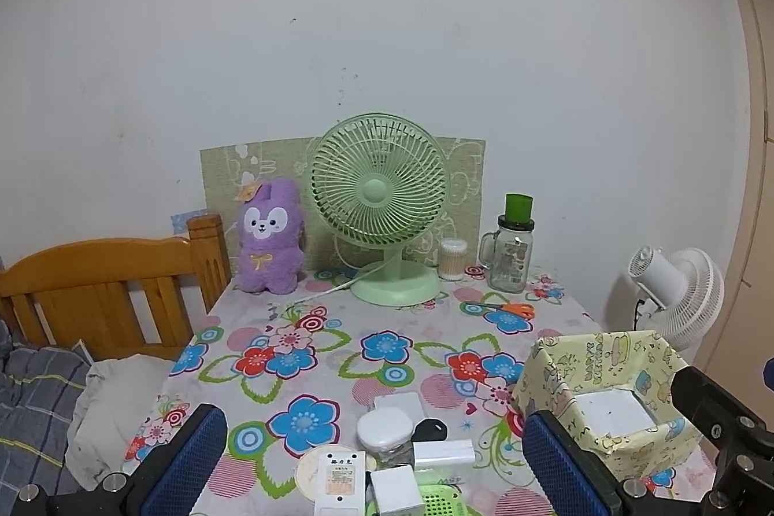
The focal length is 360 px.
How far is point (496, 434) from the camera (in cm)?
36.5
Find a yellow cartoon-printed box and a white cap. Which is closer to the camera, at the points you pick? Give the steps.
Yellow cartoon-printed box: pixel (636, 361), depth ~ 36.8 cm
White cap: pixel (383, 430), depth ~ 32.1 cm
Comparison: 32.1 < 36.8
Closer to the camera: white cap
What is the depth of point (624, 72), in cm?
56.3
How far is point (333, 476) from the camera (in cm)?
28.9
